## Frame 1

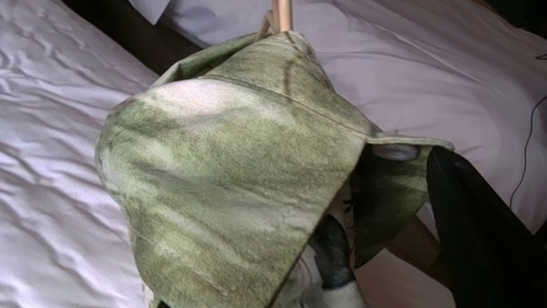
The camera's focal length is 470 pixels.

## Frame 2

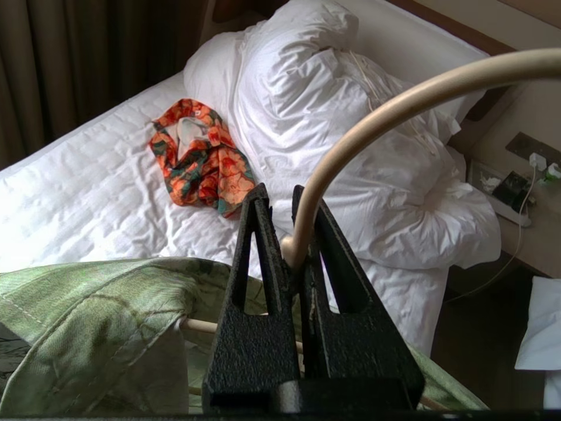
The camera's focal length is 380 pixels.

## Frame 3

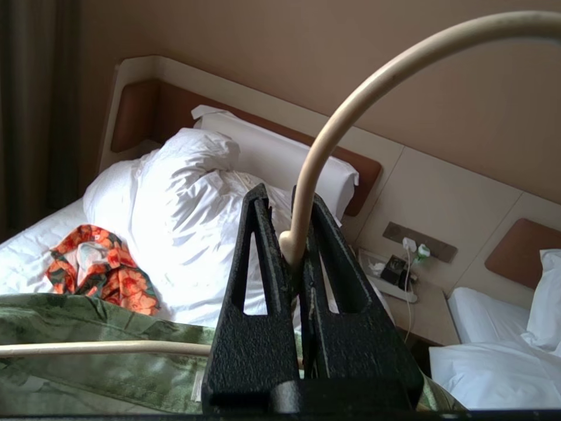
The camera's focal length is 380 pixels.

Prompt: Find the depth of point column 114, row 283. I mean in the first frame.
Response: 51 cm

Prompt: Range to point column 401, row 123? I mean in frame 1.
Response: 122 cm

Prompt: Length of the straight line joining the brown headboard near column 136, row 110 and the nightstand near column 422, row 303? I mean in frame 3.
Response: 159 cm

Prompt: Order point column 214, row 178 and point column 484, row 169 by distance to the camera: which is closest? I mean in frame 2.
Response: Point column 214, row 178

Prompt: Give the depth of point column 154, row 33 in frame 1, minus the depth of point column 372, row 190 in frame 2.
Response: 69 cm

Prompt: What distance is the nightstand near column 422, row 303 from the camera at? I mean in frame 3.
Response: 184 cm

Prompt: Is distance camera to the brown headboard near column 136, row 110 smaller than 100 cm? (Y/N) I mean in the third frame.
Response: N

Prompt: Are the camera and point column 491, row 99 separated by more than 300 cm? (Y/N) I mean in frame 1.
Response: N

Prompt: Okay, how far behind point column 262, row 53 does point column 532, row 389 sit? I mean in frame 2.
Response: 53 cm

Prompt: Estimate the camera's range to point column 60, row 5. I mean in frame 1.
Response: 100 cm

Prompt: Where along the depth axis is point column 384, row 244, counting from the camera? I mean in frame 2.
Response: 106 cm

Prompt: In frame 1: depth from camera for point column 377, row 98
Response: 124 cm

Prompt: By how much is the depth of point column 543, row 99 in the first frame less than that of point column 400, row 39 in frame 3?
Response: 38 cm

